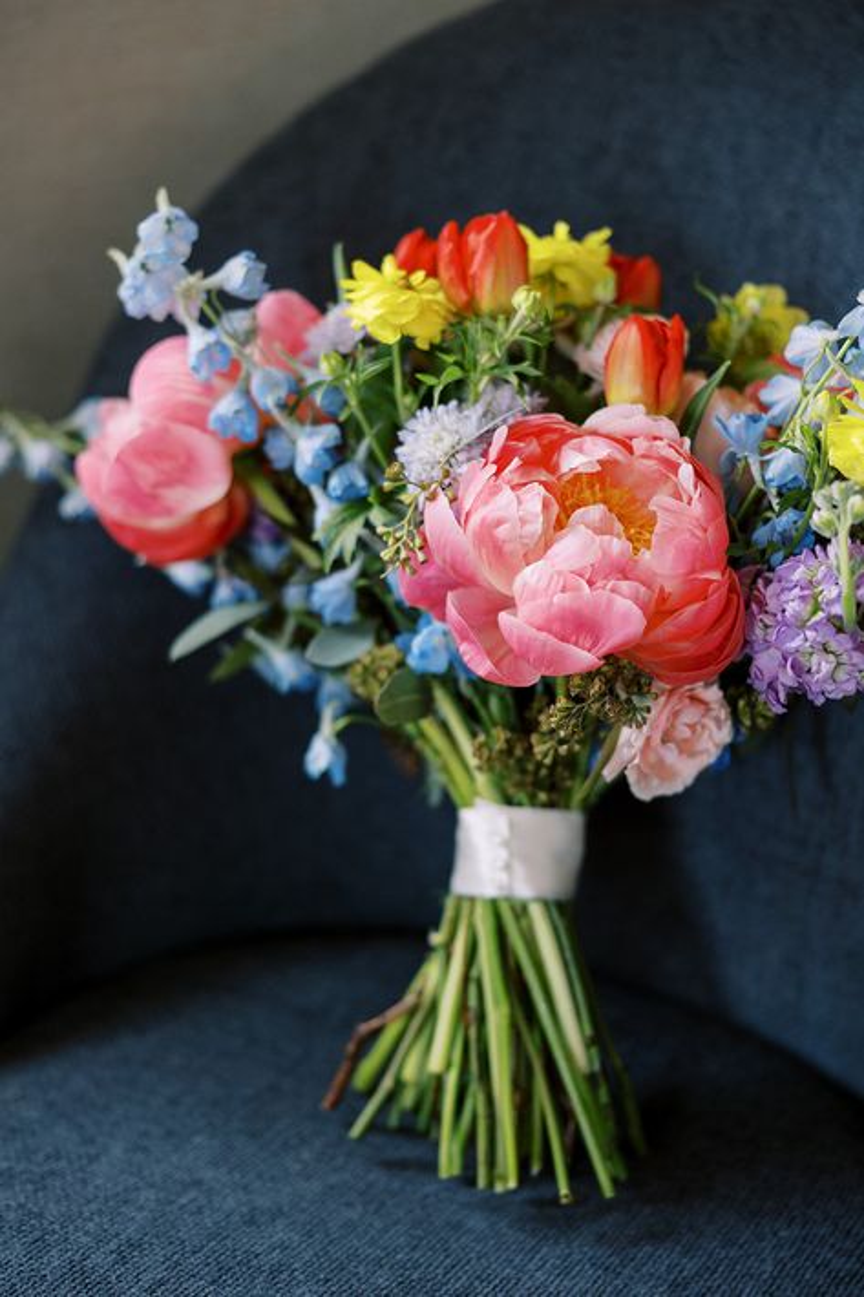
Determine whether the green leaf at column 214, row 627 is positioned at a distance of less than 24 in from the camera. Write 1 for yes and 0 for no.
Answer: 0
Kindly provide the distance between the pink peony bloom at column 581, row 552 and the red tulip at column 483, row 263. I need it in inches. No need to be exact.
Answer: 6 in
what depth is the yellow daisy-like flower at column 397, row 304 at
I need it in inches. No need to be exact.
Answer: 35 in
